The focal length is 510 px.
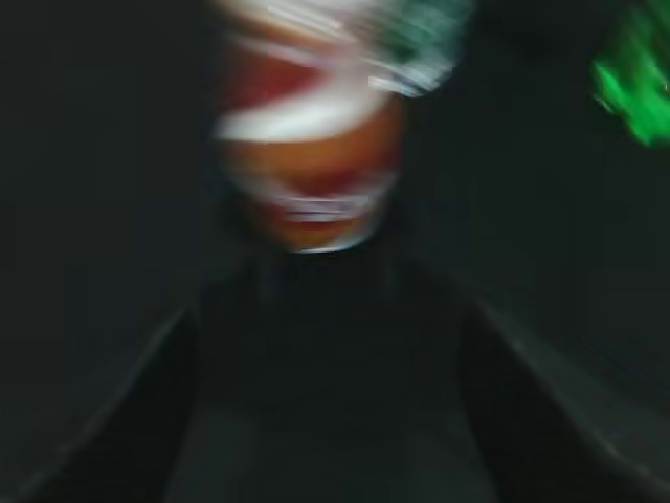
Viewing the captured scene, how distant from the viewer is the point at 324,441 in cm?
18.4

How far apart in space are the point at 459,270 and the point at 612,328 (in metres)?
0.063

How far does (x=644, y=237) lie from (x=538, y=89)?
79 mm

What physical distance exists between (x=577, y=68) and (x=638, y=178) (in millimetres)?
59

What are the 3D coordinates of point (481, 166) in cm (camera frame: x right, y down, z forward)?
(6.2, -2.9, 22.1)

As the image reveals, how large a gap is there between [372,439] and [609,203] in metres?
0.138

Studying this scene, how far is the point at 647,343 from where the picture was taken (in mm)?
201

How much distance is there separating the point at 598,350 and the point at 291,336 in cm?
11.8

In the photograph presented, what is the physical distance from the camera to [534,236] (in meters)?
0.213

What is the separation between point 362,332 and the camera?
0.195 meters

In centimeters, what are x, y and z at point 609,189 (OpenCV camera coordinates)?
(11.6, -1.8, 22.1)

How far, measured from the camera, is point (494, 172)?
221 millimetres

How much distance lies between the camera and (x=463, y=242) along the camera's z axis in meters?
0.210

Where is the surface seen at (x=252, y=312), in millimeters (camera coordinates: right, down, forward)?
(-32, 30, 195)

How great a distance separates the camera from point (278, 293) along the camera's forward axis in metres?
0.198

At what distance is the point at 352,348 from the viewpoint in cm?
19.3

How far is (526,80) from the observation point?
0.779ft
